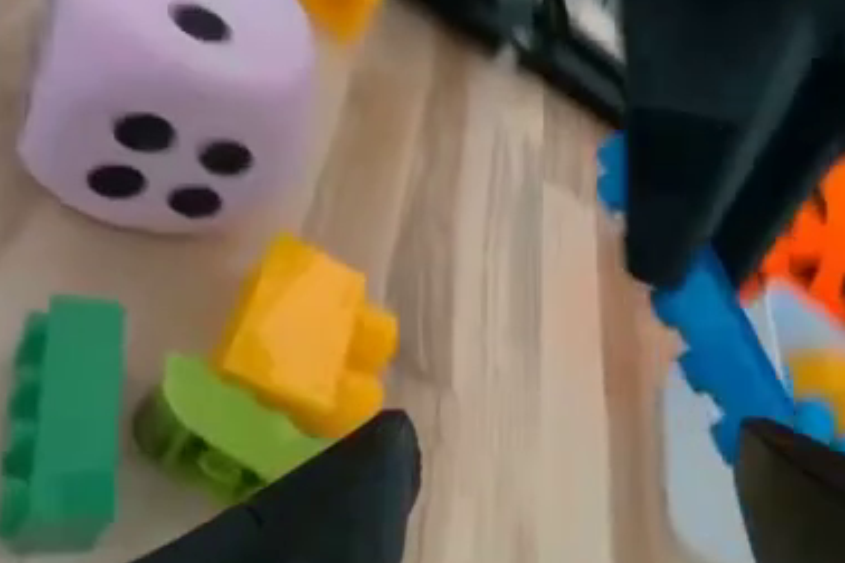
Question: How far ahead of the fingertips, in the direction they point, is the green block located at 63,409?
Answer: Along the tool axis, the green block located at 63,409 sits beyond the tool tip by 7.3 centimetres.

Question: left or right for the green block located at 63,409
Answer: In this image, the green block located at 63,409 sits on the gripper's left.

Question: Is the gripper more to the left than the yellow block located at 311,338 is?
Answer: No

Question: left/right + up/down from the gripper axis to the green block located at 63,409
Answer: To line the gripper up with the green block located at 63,409 in its own frame, it should move 12.7 centimetres left and 3.3 centimetres down.

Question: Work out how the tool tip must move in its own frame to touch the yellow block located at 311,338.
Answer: Using the gripper's own axes, the move from the fingertips to the yellow block located at 311,338 is 7.8 centimetres left, 3.7 centimetres down and 13.3 centimetres forward.

